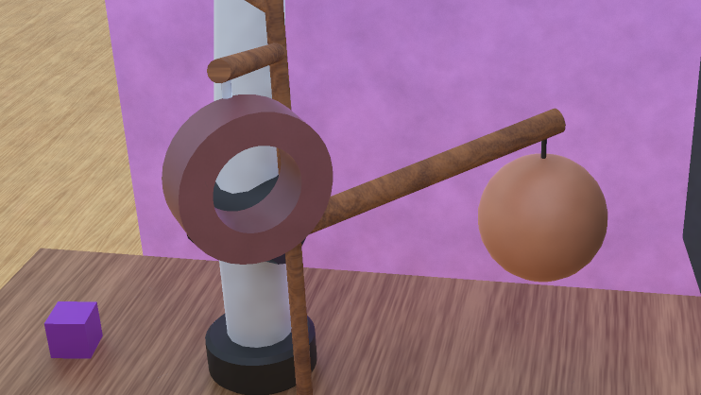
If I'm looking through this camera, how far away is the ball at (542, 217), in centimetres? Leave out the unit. 53
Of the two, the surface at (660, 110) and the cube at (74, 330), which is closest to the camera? cube at (74, 330)
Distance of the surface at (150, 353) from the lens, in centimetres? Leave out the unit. 89
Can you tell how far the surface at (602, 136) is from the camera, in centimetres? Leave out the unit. 114
